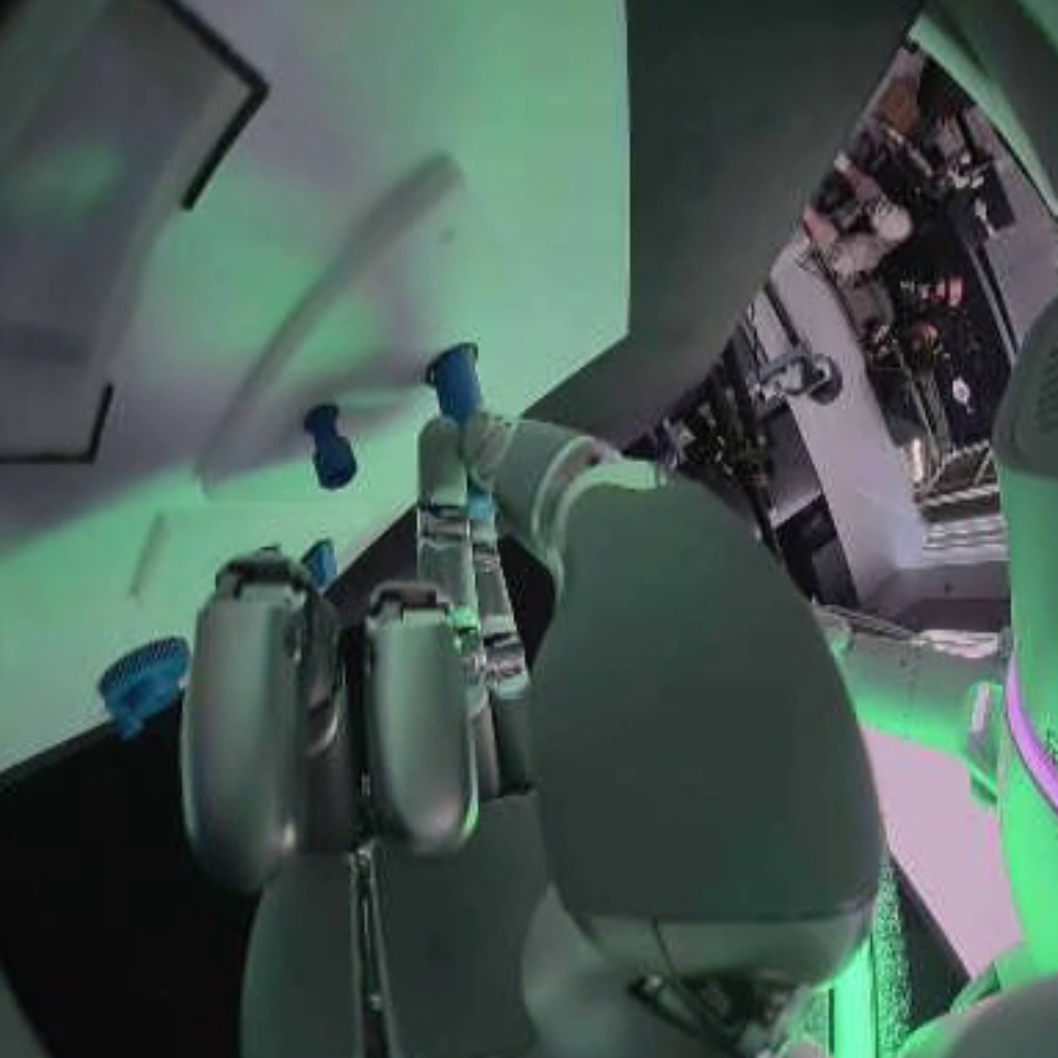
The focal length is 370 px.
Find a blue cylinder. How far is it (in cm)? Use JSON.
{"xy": [457, 382], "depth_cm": 12.2}
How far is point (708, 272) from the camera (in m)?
0.199
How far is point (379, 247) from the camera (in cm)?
7.3
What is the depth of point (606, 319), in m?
0.184
